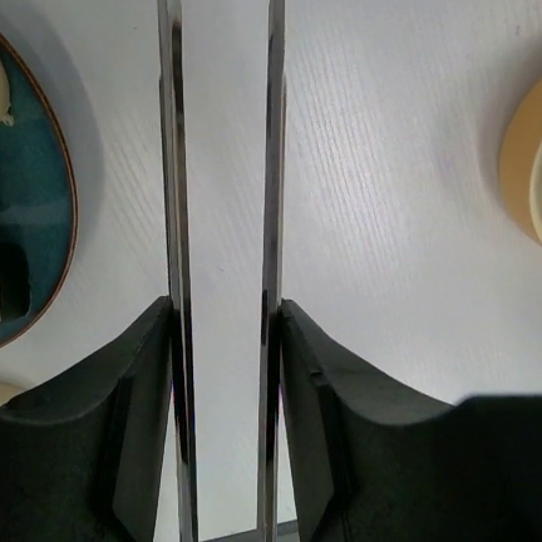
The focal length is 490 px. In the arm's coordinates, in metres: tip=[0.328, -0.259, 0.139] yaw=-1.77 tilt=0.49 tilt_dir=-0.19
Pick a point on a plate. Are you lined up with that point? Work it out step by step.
Plate: at (25, 156)
Spot straight below the gripper: (232, 194)
Error right in the image ≈ -0.104 m
Error up in the image ≈ 0.023 m
Image right, in the arm's axes = (cos(yaw), sin(yaw)) = (cos(-1.77), sin(-1.77)) = (-0.198, -0.980)
Image up, in the arm's axes = (-sin(yaw), cos(yaw)) = (0.980, -0.198)
Move = error right * image right + error up * image up = -0.104 * (-0.198, -0.980) + 0.023 * (0.980, -0.198) = (0.043, 0.097) m
Goal = tip + move = (0.328, -0.259) + (0.043, 0.097) = (0.371, -0.162) m
Distance to move = sqrt(0.043^2 + 0.097^2) = 0.106 m
Lined up (within 0.02 m)? 0.106 >= 0.02, so no
